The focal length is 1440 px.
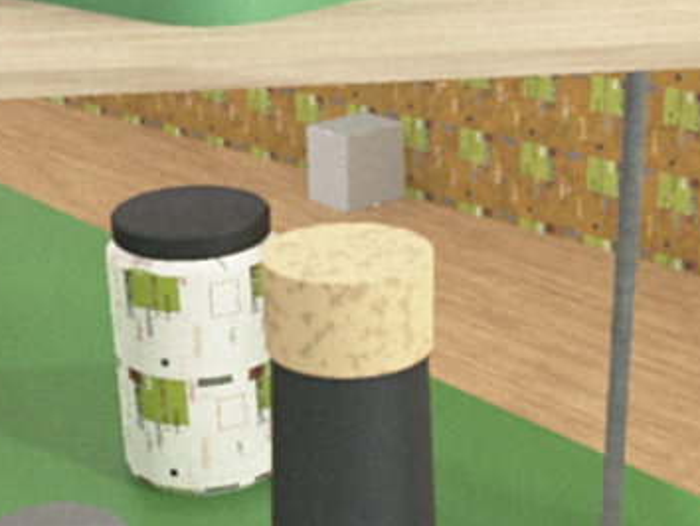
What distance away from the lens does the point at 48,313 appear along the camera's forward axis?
3.313 feet

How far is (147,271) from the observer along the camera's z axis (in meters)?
0.721

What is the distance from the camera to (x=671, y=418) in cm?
279.8

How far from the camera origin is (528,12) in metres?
0.370

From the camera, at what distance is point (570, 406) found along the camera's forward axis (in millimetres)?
2856

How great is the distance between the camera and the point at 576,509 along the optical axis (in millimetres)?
746

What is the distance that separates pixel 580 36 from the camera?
0.343 m

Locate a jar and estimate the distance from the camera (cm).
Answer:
(192, 337), 72.9 cm

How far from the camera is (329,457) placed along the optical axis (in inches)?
9.82

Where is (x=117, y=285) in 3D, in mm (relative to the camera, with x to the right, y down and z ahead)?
(-119, 12, 740)

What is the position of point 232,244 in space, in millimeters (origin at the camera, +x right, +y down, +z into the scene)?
(-59, -9, 723)
